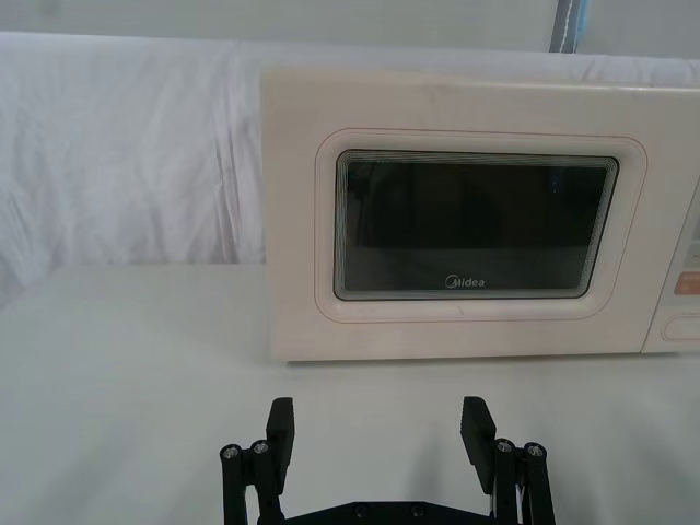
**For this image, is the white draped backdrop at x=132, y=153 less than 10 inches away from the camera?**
No.

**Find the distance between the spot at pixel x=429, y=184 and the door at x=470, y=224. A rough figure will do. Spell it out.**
Two inches.

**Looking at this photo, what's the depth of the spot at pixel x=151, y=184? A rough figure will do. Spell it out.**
Twenty-five inches.

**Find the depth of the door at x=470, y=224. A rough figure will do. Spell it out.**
Fourteen inches.

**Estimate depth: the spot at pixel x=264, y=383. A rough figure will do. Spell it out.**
Fifteen inches.

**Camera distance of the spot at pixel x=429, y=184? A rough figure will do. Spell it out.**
Thirteen inches.

